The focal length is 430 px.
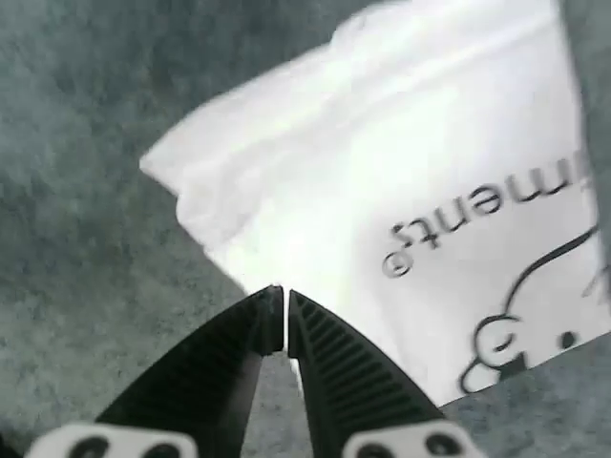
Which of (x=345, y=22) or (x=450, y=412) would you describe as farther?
(x=450, y=412)

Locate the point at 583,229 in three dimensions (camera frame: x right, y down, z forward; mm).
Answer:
(120, 0, 194)

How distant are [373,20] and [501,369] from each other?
0.180 m

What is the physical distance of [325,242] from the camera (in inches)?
7.16

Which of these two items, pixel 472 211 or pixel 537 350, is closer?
pixel 472 211

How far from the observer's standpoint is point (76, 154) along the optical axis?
177 mm

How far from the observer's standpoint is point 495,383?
0.746 feet

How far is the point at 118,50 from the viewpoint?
0.162 m

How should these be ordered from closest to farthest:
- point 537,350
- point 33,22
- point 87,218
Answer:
point 33,22 → point 87,218 → point 537,350

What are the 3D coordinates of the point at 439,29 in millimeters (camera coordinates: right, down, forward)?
(46, -74, 161)

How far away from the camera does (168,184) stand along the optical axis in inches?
7.17

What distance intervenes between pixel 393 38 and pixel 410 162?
0.047 metres

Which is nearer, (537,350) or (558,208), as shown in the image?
(558,208)

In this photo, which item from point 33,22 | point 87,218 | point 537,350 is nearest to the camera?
point 33,22

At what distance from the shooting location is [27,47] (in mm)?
161

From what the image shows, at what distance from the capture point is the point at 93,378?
22.2cm

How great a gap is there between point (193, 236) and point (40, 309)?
86 mm

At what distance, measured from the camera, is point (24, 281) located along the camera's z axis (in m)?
0.199

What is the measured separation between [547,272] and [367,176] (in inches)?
4.01

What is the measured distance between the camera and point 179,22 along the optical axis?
0.522 feet

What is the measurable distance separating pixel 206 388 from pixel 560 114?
16.8 centimetres

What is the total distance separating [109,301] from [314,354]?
0.140m

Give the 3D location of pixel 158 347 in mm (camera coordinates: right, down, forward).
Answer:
(-78, 59, 215)
